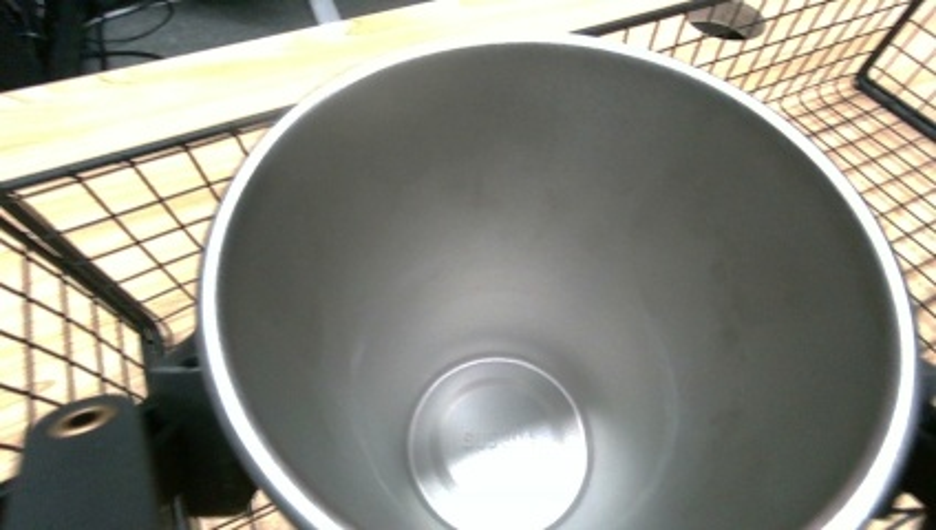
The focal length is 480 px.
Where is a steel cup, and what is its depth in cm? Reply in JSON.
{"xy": [552, 274], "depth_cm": 11.6}
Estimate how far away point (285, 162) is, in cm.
6.8
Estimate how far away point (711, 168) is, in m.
0.081
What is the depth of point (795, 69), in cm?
26.7
